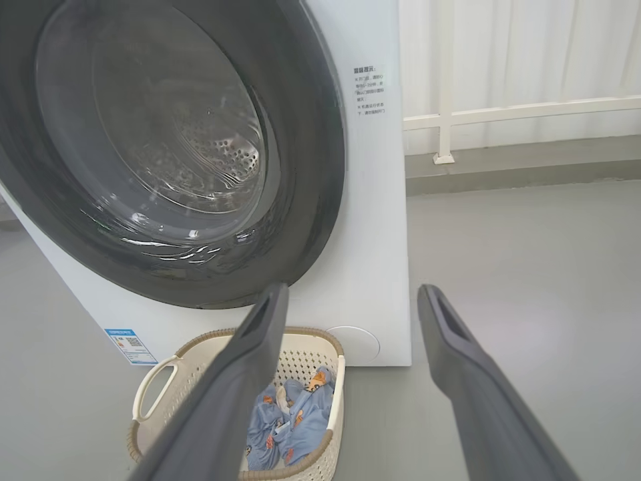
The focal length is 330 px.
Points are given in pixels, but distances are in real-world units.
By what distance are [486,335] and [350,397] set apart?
27.7 centimetres

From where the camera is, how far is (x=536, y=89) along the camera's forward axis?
102.7 centimetres

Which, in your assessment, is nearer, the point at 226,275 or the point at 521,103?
the point at 226,275

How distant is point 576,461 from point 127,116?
2.392 ft

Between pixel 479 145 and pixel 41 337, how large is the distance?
4.912 ft

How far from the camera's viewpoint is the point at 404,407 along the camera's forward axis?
20.19 inches

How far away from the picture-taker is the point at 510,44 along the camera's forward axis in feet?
3.183

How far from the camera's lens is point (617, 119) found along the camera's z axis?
108.0 cm

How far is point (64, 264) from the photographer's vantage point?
0.542 m

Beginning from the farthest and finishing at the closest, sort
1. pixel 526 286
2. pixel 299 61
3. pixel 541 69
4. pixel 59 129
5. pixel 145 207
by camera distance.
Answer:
pixel 541 69, pixel 526 286, pixel 145 207, pixel 59 129, pixel 299 61

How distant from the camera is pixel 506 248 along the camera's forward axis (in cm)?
79.9

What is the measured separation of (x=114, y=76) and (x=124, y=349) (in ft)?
1.629

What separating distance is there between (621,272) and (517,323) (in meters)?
0.288

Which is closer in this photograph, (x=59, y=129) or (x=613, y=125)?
(x=59, y=129)

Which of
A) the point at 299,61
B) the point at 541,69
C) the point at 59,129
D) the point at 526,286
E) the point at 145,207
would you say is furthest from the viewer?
the point at 541,69

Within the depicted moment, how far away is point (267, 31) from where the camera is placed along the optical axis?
278 mm

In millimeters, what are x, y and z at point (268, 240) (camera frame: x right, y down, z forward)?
(-64, 0, 407)

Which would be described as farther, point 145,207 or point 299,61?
point 145,207

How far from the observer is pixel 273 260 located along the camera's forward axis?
41.4 centimetres

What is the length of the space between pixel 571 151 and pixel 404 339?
1023mm

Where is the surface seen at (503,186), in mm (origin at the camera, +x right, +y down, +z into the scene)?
(615, -184, 1075)

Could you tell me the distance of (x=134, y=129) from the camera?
1.438ft

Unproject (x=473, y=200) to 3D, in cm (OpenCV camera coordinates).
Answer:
(48.7, -12.9, 102.6)
